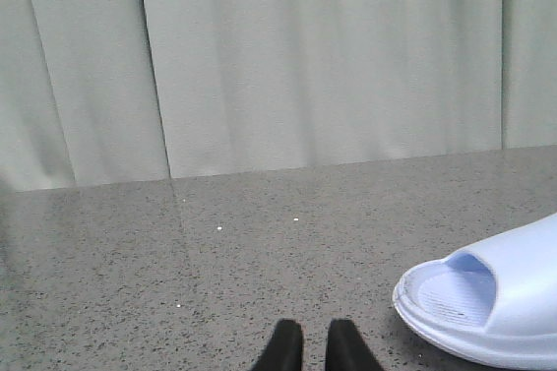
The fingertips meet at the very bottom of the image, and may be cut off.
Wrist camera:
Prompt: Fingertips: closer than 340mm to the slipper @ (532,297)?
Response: Yes

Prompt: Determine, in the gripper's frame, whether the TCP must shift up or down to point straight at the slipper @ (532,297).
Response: Down

